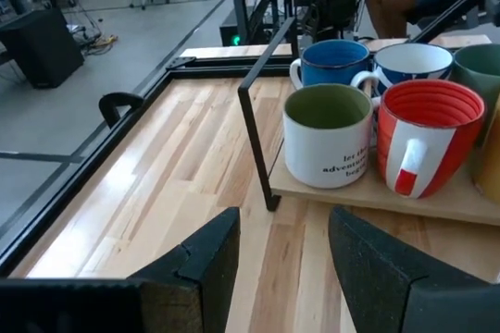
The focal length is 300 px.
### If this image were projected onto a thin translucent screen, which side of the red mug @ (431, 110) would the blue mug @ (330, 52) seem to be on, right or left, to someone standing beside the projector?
Left.

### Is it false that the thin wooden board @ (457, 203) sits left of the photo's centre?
Yes.

